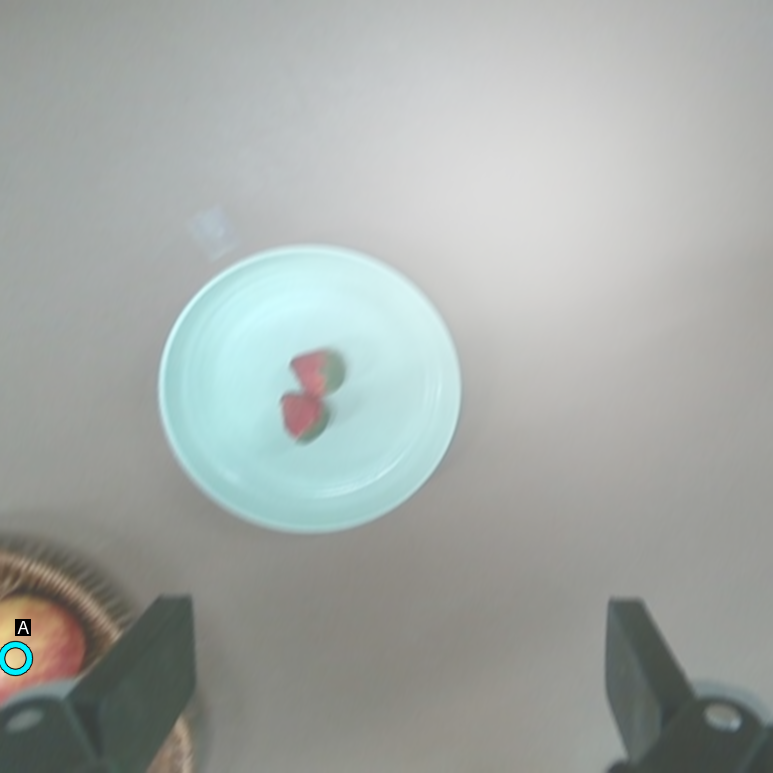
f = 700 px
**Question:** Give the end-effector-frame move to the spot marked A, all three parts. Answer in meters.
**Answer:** left 0.258 m, down 0.153 m, forward 0.252 m

